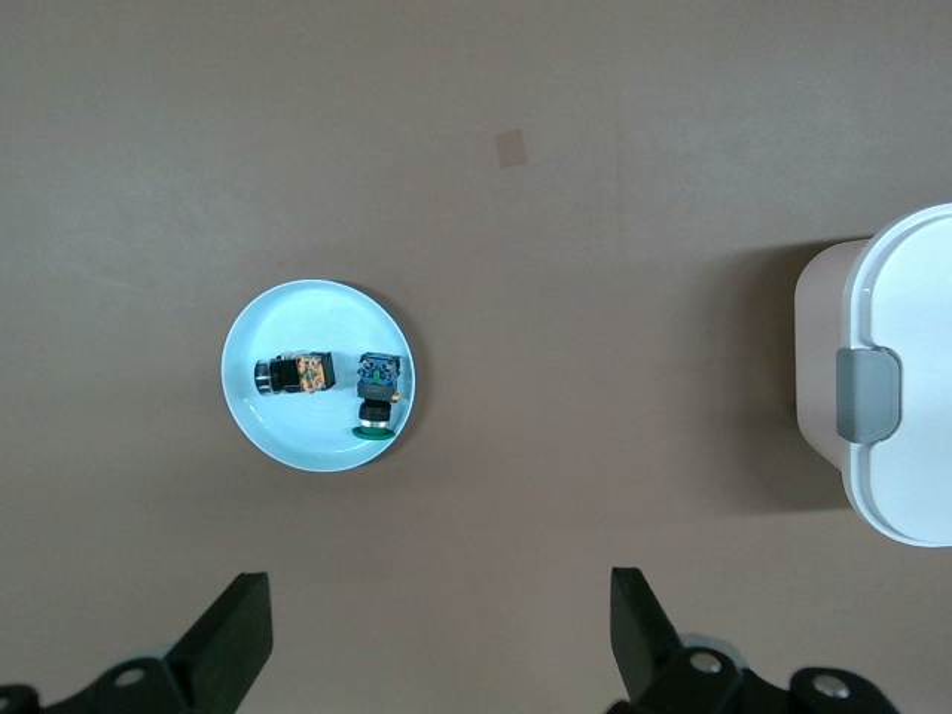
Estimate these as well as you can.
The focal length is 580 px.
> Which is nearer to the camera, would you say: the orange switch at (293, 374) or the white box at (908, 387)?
The white box
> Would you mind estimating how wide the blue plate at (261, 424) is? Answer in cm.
18.5 cm
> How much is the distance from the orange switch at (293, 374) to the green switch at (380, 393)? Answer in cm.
8.1 cm
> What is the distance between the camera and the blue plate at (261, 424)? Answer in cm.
56.2 cm
